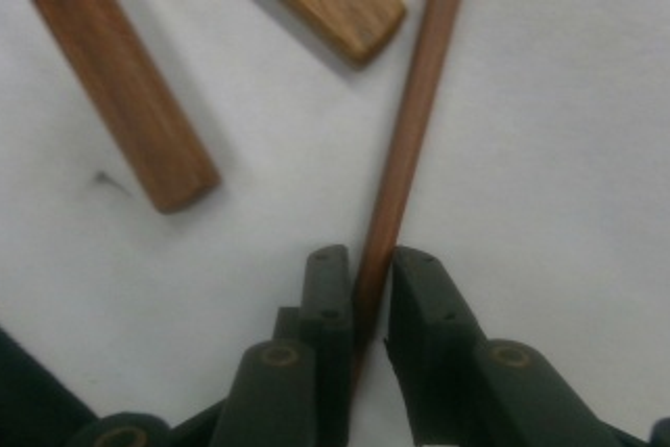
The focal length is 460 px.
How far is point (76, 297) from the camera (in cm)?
11.0
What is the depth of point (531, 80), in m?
0.103
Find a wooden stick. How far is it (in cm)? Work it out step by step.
Pixel: (142, 118)
Endpoints: (99, 109), (158, 73)
Size in pixels = sqrt((158 - 99)^2 + (109 - 73)^2) = 69 px
Real size ≈ 1.4 cm
Distance = focal length * real size / size in pixels = 460 * 1.4 / 69 = 9.3 cm
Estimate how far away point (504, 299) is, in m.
0.111
